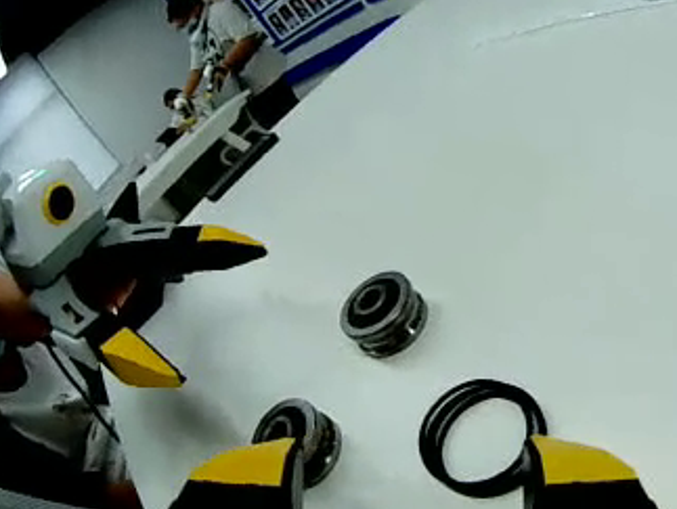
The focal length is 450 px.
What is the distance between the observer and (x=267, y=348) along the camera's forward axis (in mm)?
287

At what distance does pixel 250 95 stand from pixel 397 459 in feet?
7.41

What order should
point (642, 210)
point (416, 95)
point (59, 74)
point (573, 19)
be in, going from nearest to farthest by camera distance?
point (642, 210), point (573, 19), point (416, 95), point (59, 74)

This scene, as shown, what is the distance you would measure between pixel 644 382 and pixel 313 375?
16.7cm

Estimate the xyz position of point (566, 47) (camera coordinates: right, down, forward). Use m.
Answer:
(0.202, -0.191, 0.333)

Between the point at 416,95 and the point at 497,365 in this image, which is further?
the point at 416,95

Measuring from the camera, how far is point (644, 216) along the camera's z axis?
0.16 meters

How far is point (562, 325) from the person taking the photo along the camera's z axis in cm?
15.9

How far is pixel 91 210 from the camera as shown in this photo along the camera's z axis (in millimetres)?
269

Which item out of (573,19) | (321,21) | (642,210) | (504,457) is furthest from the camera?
(321,21)

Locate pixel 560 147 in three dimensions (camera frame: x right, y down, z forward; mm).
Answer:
(133, -65, 238)

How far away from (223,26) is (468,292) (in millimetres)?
2531

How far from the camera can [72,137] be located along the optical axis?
383.3 centimetres

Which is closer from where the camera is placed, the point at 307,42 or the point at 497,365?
the point at 497,365

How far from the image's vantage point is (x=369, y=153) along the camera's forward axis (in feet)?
1.36

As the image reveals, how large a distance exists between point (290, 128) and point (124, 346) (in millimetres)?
577

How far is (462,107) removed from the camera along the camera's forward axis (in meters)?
0.37

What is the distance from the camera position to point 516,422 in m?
0.14

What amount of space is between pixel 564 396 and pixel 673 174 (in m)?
0.12

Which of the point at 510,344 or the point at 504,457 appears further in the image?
the point at 510,344

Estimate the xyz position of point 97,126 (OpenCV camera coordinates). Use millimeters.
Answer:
(-2534, -1252, 3959)

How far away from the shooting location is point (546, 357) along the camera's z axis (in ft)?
0.51

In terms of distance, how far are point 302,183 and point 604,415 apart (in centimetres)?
40.0
